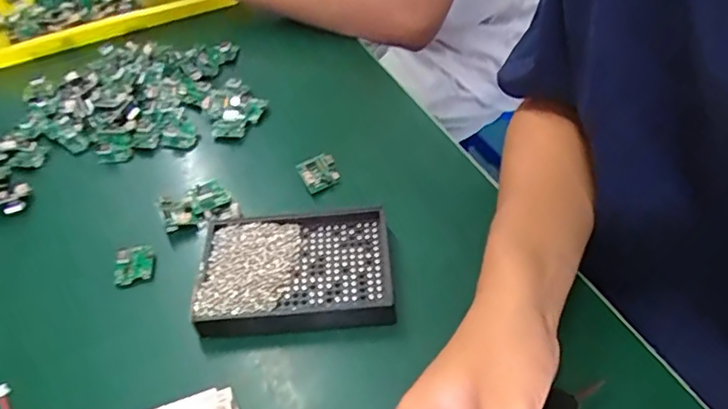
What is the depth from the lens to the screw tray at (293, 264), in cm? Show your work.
Edges: (193, 290), (392, 274)
Actual size across the view ≈ 14.6 cm
Size in pixels = √((392 - 193)² + (290 - 274)²) = 200 px
Focal length ≈ 570 px
Distance from the camera = focal length · actual size / size in pixels = 570 · 14.6 / 200 = 41.6 cm
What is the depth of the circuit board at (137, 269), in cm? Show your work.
Edges: (132, 246), (132, 285)
Actual size across the view ≈ 2.9 cm
Size in pixels = 285 - 246 = 39 px
Distance from the camera = focal length · actual size / size in pixels = 570 · 2.9 / 39 = 42.4 cm
